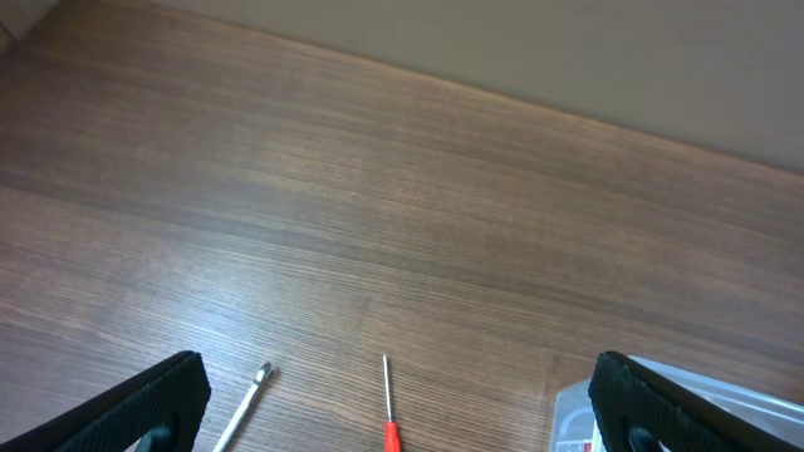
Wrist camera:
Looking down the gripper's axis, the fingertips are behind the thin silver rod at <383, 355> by 18 cm.
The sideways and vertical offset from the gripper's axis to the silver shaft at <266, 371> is 11 cm to the left and 17 cm down.
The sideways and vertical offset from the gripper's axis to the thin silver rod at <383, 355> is 2 cm to the left and 17 cm down.
